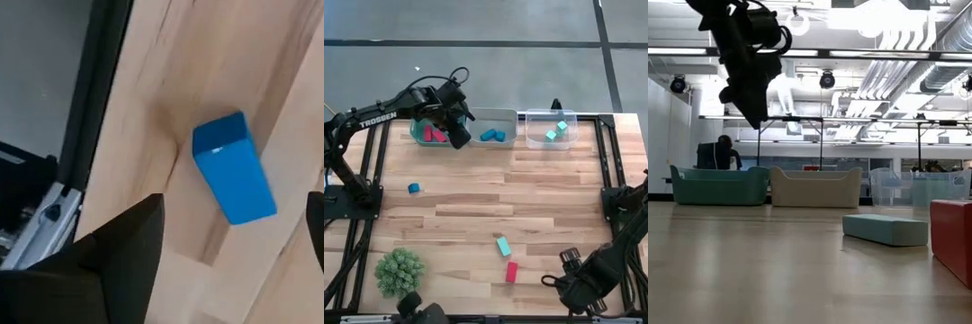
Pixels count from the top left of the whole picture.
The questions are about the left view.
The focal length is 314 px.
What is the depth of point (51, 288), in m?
0.04
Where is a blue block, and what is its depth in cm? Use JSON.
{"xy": [232, 168], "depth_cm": 16.4}
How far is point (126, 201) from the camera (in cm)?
19.9
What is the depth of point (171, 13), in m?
0.16
